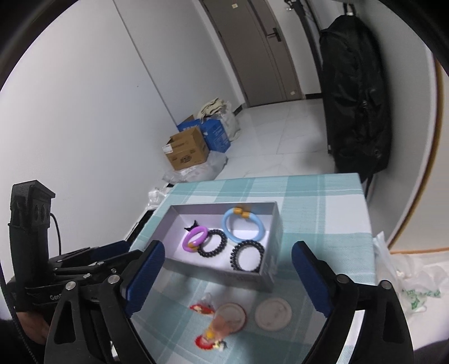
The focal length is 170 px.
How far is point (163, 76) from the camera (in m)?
1.121
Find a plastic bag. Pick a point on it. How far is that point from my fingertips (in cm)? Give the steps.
Where the fingertips would meet: pixel (230, 241), depth ~ 12.9 cm
Plastic bag: pixel (206, 171), depth ~ 114.3 cm
Forward = object depth - fingertip depth = 114.3 - 12.9 = 101.4 cm
Right of the fingertips ~ -15.1 cm
Down from the fingertips ~ -19.1 cm
Total distance = sqrt(forward**2 + right**2 + down**2) = sqrt(101.4**2 + (-15.1)**2 + (-19.1)**2) = 104.3 cm
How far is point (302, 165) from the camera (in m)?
0.985
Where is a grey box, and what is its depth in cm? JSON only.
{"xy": [215, 269], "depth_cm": 16.6}
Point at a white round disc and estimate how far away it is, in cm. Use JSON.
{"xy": [273, 314], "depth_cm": 15.6}
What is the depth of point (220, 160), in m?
1.238
